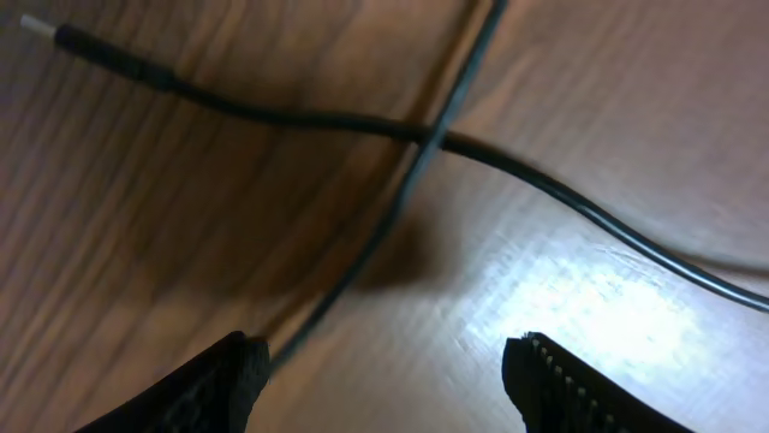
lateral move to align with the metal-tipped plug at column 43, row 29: 10 centimetres left
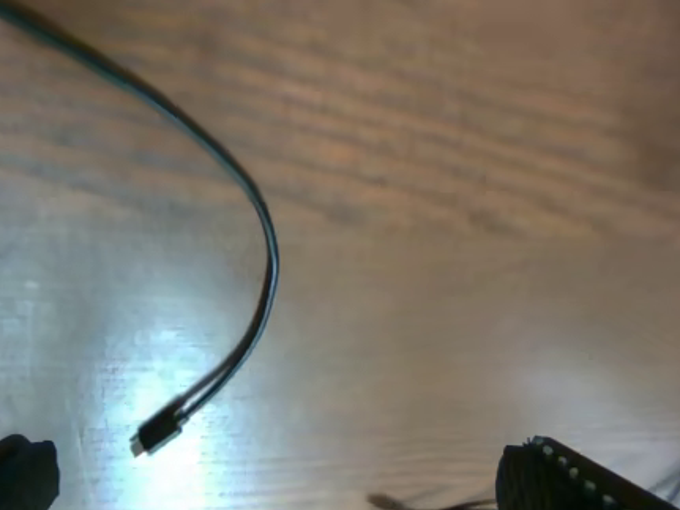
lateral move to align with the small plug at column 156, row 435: 6 centimetres left
